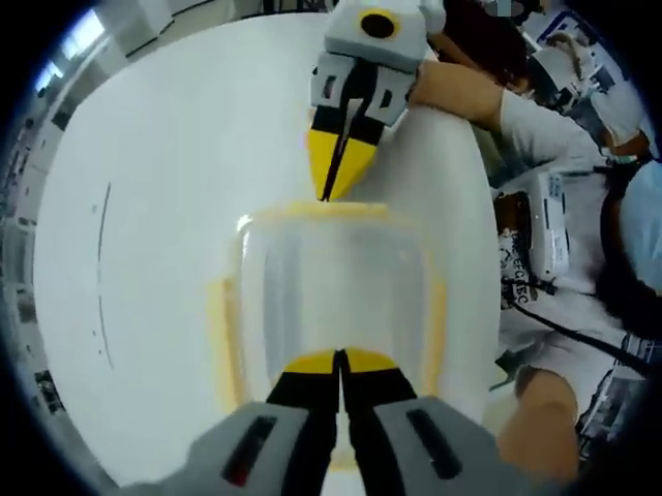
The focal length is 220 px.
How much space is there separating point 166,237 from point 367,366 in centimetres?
24.4

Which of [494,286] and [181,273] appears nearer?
[181,273]

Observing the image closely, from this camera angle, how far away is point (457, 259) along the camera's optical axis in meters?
0.22

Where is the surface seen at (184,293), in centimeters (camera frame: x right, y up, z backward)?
(-16.2, -5.0, -18.9)

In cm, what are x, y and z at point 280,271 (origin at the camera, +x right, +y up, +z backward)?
(-5.3, -2.3, -20.4)

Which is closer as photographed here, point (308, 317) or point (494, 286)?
point (308, 317)

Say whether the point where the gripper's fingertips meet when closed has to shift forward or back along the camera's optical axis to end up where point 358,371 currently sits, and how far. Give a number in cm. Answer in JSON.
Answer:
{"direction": "back", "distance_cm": 4.2}

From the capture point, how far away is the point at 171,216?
19.8cm

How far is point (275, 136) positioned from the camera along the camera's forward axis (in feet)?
0.73

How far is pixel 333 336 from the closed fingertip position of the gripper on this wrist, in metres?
0.08

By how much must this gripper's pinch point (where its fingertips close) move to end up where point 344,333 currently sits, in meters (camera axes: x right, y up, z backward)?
(0.011, -0.034, -0.077)

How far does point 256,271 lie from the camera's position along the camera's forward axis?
7.91 inches

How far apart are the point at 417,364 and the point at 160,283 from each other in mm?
303

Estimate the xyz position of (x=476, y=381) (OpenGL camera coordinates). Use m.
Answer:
(0.190, -0.182, -0.207)

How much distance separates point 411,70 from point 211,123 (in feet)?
0.80

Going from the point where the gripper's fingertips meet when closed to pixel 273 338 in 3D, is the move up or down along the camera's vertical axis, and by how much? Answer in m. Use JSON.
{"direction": "down", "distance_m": 0.039}

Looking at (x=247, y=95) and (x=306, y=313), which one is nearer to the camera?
(x=306, y=313)

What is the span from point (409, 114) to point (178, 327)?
1.276 feet

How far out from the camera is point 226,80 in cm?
22.9

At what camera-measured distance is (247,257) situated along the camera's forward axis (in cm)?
20.2

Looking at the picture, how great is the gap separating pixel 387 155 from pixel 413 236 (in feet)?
0.32

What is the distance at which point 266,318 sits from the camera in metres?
0.20

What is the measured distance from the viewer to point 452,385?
203 mm

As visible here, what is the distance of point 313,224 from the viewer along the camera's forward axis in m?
0.21

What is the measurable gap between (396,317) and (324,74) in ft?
0.76
